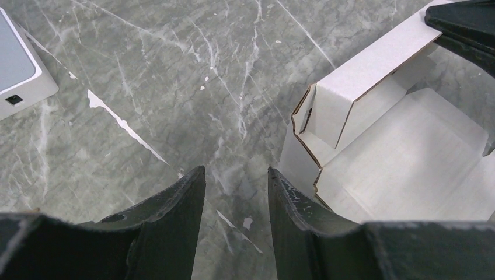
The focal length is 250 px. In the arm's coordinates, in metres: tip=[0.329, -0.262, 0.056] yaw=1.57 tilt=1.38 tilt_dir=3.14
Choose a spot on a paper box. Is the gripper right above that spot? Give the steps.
Paper box: at (403, 151)
Spot straight below the gripper: (236, 191)
Error right in the picture ≈ 0.137 m
Error up in the picture ≈ 0.037 m
Picture right, in the arm's axes = (cos(yaw), sin(yaw)) = (cos(1.57), sin(1.57)) = (0.001, 1.000)
Picture up, in the arm's axes = (-sin(yaw), cos(yaw)) = (-1.000, 0.001)
Move = error right * picture right + error up * picture up = 0.137 * (0.001, 1.000) + 0.037 * (-1.000, 0.001) = (-0.037, 0.137) m
New position = tip + move = (0.329, -0.262) + (-0.037, 0.137) = (0.292, -0.125) m
Length of the move = sqrt((-0.037)^2 + 0.137^2) = 0.142 m
Lined up (within 0.02 m)? 0.142 >= 0.02, so no
